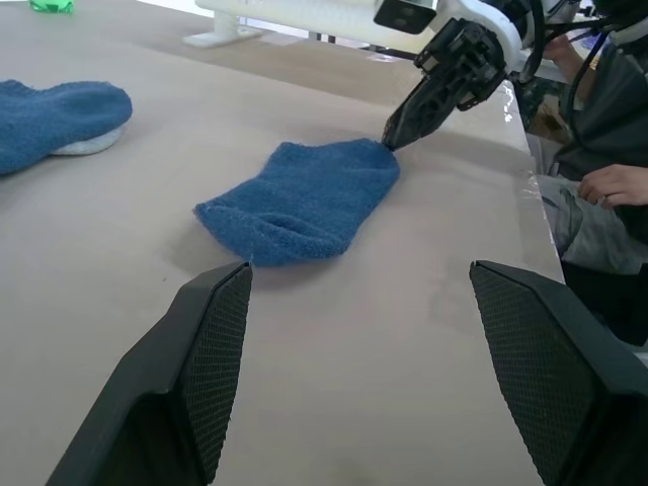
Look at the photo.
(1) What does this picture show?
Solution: A robot arm's gripper touches a fuzzy blue sock-like item on a table, seen from between the dark jaws of another gripper.
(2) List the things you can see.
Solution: Blue fuzzy sock-like items, robot arm, black gripper jaws, green object, table, part of a person
(3) Between the spot at pixel (3, 179) and the sock at (305, 197), how far is it (inches)? Use a full sentence.
Solution: Taking depth into account, the sock at (305, 197) and the spot at pixel (3, 179) are 7.1 inches apart.
(4) Find the depth of the sock at (305, 197). Report lengths in inches. Use a full sentence.
Solution: The depth at the sock at (305, 197) is 9.7 inches.
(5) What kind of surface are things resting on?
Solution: They are on a plain, light greyish-beige tabletop.
